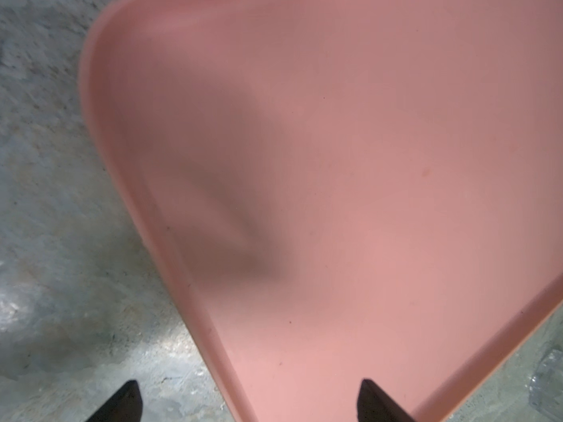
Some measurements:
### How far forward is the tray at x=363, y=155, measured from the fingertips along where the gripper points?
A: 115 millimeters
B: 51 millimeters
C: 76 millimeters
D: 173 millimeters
C

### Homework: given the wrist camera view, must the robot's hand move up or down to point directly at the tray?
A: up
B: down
A

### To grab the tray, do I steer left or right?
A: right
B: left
A

